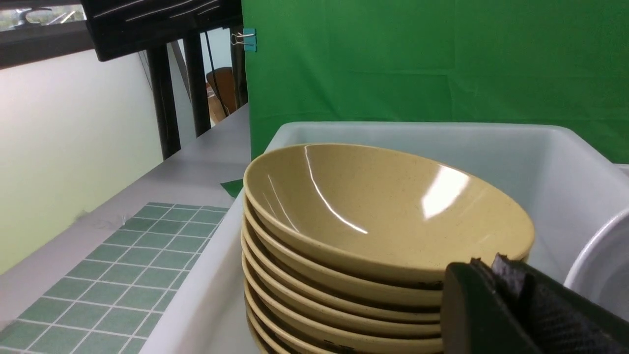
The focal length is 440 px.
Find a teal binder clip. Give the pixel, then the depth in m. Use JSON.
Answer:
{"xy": [248, 39], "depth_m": 0.629}

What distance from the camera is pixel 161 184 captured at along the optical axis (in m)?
0.758

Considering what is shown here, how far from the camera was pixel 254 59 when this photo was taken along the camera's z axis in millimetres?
639

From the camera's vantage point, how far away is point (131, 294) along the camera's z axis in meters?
0.486

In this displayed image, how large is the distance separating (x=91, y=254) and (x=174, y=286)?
0.145 metres

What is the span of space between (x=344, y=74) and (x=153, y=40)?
0.412 metres

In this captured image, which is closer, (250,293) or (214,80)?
(250,293)

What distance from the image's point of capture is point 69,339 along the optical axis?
1.400ft

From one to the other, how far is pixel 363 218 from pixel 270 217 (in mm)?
154

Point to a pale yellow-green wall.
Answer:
(73,147)

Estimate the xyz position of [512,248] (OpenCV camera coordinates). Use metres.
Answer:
(0.136, 0.045, 0.309)

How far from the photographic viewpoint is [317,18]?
601mm

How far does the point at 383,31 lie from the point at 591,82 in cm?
27.4

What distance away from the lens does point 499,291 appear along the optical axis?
101 millimetres

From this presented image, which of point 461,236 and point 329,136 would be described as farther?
point 329,136

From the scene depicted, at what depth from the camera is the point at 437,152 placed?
59.9cm

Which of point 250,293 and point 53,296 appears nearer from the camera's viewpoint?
point 250,293

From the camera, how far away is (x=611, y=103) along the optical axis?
0.573 m

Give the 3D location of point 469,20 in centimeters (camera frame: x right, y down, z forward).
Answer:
(19.4, -20.7, 56.8)
